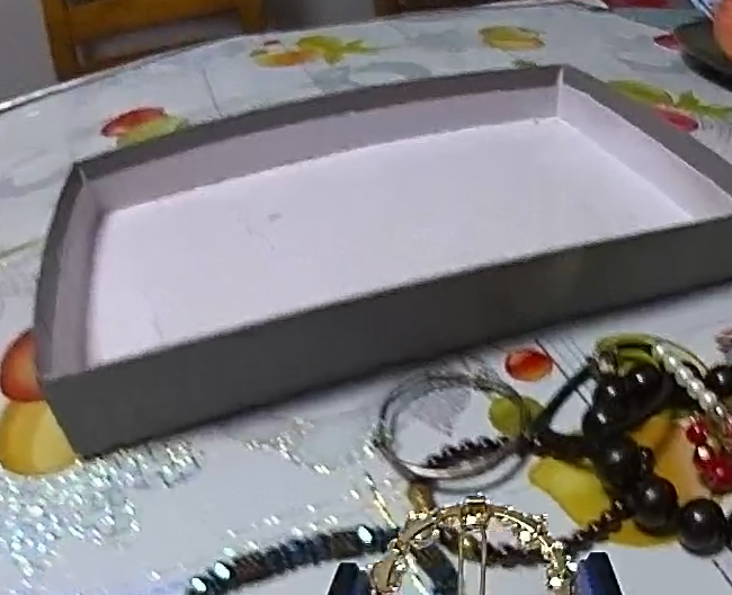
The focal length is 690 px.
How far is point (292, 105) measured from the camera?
0.38 m

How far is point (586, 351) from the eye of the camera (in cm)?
24.5

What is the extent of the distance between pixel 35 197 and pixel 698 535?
1.363 ft

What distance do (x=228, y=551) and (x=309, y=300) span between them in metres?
0.12

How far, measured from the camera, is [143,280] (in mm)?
308

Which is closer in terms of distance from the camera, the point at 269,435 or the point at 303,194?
the point at 269,435

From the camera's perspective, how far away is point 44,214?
0.39 metres

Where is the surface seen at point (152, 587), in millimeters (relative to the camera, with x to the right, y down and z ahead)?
(-64, 80, 180)

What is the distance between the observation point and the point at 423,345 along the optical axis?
0.24 m

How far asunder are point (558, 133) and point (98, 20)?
104.4 cm

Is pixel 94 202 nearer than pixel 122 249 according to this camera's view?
No

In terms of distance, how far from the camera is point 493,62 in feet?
1.78

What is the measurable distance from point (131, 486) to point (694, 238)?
0.23m

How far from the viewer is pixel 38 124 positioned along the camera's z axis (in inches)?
21.14

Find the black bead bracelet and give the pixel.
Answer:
(708, 512)

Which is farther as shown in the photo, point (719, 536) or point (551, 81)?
point (551, 81)

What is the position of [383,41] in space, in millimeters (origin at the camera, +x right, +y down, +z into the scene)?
(10, -237, 612)

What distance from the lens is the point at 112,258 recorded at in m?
0.33

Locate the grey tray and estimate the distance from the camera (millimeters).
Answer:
(294,380), 232 millimeters
